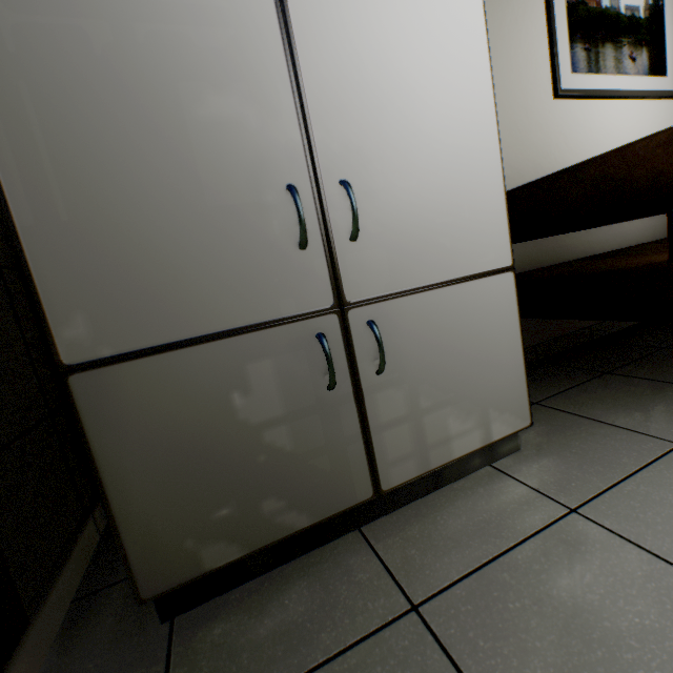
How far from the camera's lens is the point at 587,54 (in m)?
2.02

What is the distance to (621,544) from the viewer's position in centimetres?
76

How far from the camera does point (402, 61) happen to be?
2.84 feet

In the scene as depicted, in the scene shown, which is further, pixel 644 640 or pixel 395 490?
pixel 395 490

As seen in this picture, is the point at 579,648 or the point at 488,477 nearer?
the point at 579,648

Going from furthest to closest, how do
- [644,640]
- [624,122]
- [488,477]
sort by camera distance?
[624,122]
[488,477]
[644,640]

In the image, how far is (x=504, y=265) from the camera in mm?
1041

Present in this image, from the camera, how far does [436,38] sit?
0.90 meters

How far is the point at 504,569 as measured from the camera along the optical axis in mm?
760

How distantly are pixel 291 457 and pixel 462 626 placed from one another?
1.57 feet

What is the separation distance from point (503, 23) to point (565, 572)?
2.45m

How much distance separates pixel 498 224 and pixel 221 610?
1.27 m

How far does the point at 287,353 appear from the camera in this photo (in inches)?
31.9

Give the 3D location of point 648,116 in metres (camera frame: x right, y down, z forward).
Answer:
(2.12, -1.50, 2.29)

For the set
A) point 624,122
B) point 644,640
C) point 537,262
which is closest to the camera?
point 644,640

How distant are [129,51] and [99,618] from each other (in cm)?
129

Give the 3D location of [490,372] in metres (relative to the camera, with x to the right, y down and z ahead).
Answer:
(0.48, 0.11, 1.05)

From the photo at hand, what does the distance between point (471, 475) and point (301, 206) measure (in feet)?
3.21

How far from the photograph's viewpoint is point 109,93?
0.65 meters

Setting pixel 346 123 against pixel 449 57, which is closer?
pixel 346 123

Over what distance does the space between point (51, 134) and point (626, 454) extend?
66.0 inches

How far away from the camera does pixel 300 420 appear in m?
0.83

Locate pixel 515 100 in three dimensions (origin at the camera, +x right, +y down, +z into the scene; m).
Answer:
(0.99, -1.30, 1.86)
